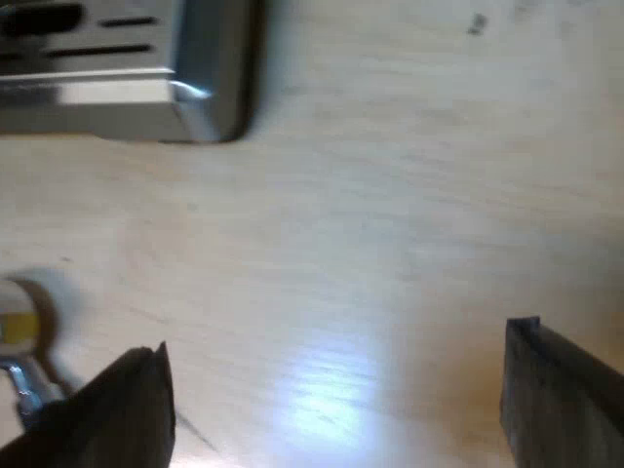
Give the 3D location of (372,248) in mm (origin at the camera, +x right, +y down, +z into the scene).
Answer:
(30, 2, 335)

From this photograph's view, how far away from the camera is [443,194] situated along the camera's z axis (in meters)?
0.333

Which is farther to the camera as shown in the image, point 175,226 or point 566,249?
point 175,226

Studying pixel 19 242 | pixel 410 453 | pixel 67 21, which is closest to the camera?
pixel 410 453

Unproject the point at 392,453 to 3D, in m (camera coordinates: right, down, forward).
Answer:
(0.038, 0.110, 0.314)

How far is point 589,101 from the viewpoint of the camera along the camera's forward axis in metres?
0.325

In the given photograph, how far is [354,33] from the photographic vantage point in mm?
361

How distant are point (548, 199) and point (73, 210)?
283mm

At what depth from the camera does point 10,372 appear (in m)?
0.333

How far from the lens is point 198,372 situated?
0.342 m

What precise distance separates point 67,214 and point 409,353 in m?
0.228

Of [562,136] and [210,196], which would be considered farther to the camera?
[210,196]

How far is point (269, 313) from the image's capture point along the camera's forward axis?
34.0cm

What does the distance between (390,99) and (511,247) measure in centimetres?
10.9

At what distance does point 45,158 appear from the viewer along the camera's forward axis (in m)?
0.388

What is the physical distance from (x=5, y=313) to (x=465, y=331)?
24.8cm

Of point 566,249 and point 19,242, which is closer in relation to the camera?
point 566,249

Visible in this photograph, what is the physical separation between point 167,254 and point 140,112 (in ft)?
0.278

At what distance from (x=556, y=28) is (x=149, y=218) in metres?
0.260

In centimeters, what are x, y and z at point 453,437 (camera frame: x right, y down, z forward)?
(6.9, 10.0, 30.9)

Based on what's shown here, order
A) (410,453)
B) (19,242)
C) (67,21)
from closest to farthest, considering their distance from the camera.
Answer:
(410,453), (67,21), (19,242)

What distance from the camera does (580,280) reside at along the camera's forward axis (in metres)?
0.310

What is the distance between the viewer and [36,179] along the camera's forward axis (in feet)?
1.269
